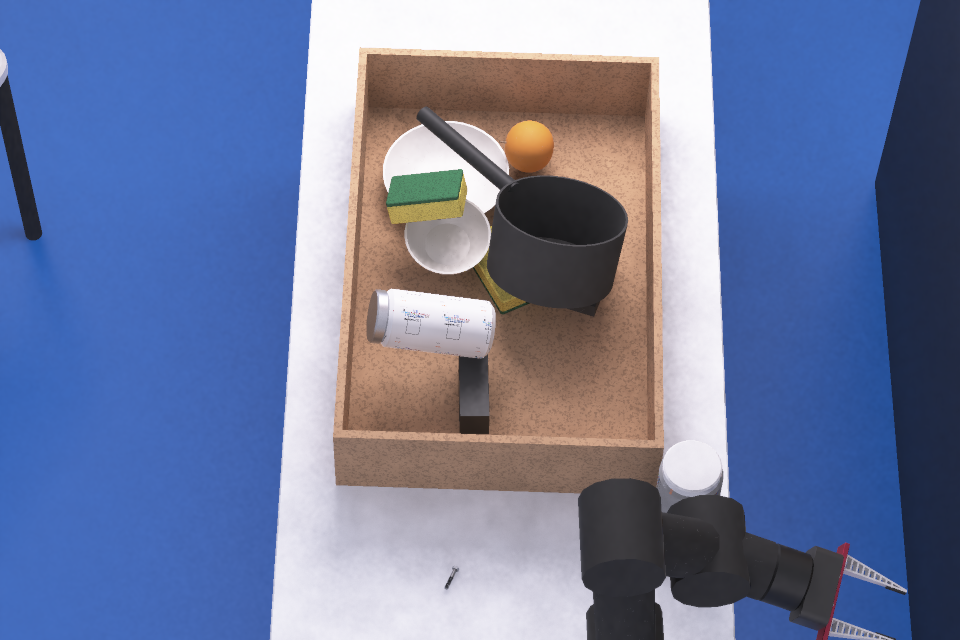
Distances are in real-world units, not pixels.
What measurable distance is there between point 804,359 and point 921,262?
0.343 metres

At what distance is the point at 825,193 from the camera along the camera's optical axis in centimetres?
435.9

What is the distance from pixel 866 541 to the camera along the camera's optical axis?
157.60 inches

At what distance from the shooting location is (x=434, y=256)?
336.6 cm

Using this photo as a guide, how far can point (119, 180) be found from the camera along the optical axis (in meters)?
4.347

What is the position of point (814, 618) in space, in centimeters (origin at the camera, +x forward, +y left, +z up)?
(286.2, -37.1, -33.1)

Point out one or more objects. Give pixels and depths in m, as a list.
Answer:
- bowl [450,241]: 3.375 m
- jar [431,323]: 3.189 m

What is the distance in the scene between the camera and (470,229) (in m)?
3.377

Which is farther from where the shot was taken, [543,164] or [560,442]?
[543,164]

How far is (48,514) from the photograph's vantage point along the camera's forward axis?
157.60 inches

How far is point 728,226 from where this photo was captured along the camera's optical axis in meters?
4.319

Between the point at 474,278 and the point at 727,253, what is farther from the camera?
the point at 727,253

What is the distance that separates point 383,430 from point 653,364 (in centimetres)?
35.3

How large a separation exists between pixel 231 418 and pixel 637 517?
1.512 metres

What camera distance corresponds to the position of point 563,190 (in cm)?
334.9

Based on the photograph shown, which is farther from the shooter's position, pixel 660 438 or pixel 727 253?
pixel 727 253

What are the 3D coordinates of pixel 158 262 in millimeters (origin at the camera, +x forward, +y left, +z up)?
(4259, 531, 95)

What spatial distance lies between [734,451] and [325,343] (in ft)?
3.223
